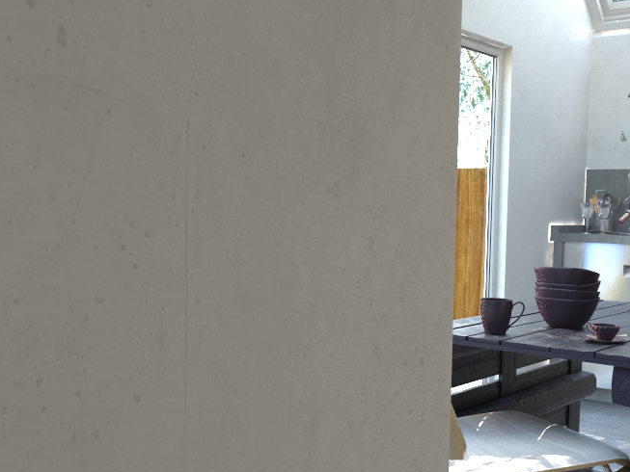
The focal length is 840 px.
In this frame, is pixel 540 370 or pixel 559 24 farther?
pixel 559 24

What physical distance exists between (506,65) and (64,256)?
4767mm

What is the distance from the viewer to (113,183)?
1.79 feet

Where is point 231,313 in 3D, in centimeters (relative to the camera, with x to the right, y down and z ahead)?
(-6, 6, 64)

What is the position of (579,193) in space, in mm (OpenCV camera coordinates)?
(1780, -285, 5841)

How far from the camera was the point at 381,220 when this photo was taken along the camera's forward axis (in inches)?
31.1

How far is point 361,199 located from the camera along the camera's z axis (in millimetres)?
763

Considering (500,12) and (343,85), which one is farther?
(500,12)

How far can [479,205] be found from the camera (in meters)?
4.90

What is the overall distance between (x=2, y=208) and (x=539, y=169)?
5115 mm

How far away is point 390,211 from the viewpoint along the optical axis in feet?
2.62

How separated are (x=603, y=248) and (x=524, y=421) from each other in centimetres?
280

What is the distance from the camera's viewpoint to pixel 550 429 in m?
2.69

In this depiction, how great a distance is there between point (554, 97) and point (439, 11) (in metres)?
4.85

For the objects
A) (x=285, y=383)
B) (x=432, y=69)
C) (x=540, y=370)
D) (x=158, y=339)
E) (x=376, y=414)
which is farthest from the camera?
(x=540, y=370)

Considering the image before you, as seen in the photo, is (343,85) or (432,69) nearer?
(343,85)

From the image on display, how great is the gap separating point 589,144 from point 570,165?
1.04 feet

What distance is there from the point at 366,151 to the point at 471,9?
4055mm

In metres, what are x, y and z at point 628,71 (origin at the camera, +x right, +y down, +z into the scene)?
(2.06, -1.07, 5.74)

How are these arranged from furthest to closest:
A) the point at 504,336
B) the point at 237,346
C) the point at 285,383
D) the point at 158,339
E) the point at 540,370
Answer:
the point at 540,370, the point at 504,336, the point at 285,383, the point at 237,346, the point at 158,339

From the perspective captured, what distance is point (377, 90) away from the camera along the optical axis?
78 centimetres

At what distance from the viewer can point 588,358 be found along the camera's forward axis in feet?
7.94

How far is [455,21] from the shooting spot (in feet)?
2.89
